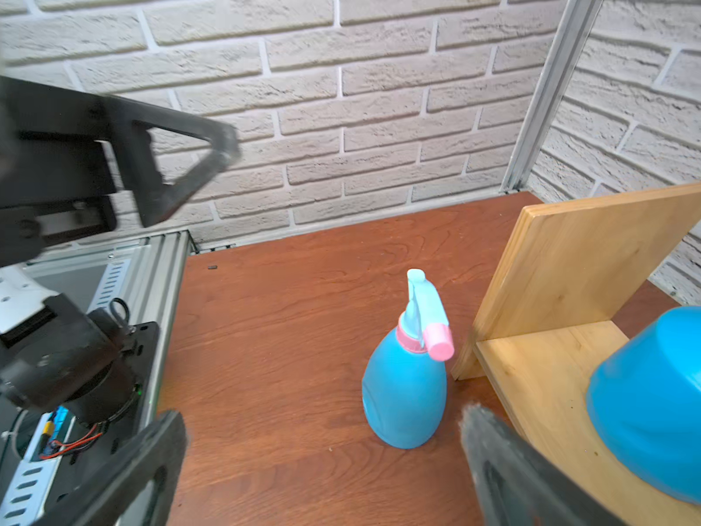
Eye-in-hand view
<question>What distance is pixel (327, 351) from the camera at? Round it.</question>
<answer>Approximately 39cm.</answer>
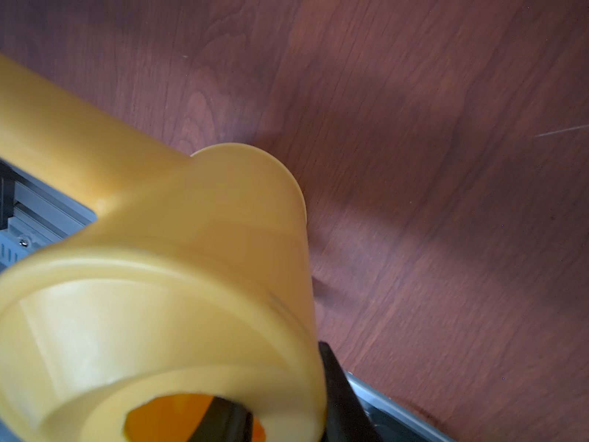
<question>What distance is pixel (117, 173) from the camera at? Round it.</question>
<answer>Approximately 8cm.</answer>
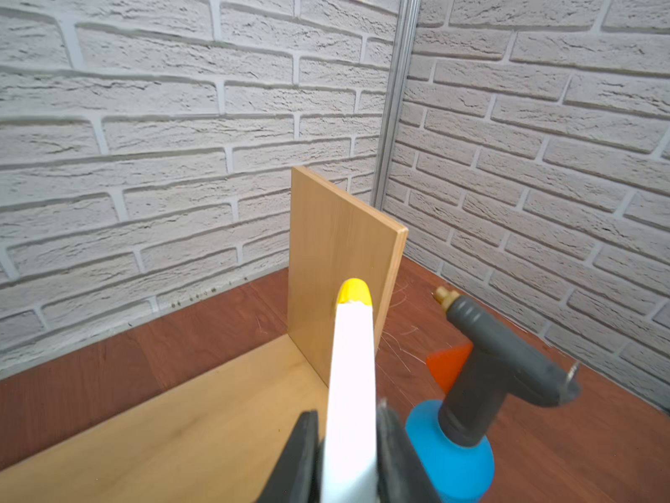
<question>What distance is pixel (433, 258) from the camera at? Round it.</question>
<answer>Approximately 76cm.</answer>
